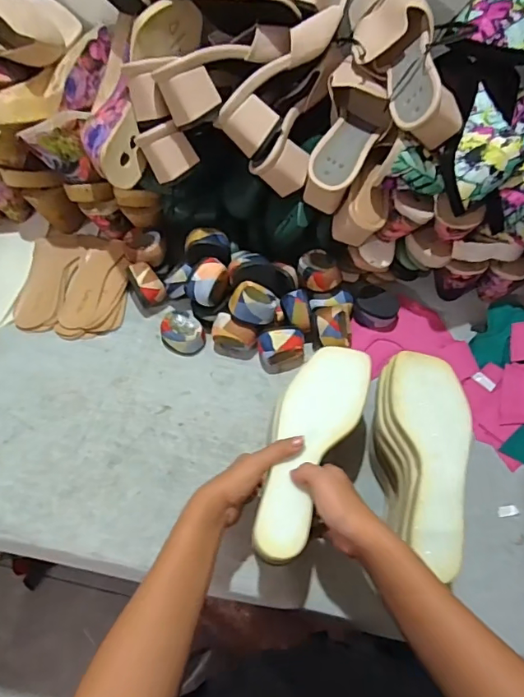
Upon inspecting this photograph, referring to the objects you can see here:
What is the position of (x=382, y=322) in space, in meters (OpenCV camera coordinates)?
(0.173, -0.036, 0.689)

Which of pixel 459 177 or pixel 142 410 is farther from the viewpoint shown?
pixel 142 410

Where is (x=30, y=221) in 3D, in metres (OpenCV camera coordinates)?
(-0.365, -0.199, 0.799)

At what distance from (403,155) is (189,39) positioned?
310 millimetres

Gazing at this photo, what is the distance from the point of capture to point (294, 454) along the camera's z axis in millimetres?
482

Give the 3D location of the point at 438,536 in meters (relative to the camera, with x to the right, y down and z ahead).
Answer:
(0.165, 0.176, 0.437)

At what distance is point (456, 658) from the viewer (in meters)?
0.337

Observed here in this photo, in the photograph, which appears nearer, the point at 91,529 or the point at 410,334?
the point at 91,529

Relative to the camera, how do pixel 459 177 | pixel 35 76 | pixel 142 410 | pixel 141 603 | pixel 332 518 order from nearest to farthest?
pixel 141 603, pixel 332 518, pixel 459 177, pixel 142 410, pixel 35 76

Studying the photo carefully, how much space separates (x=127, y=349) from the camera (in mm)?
689

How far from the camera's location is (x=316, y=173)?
57.0 centimetres

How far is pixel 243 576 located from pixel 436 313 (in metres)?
0.446

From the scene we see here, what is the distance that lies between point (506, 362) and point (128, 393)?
50.7cm

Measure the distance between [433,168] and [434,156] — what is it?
0.51 inches

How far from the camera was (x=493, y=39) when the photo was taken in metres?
0.545

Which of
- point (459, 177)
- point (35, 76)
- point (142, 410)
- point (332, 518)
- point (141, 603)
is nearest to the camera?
point (141, 603)

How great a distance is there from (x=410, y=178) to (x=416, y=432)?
28.7cm

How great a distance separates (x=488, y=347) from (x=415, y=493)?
28.7 centimetres

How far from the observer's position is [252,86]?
22.07 inches

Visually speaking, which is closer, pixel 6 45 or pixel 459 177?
pixel 459 177

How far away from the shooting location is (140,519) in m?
0.571

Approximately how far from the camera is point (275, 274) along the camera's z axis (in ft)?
2.265

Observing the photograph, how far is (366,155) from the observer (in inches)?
22.79
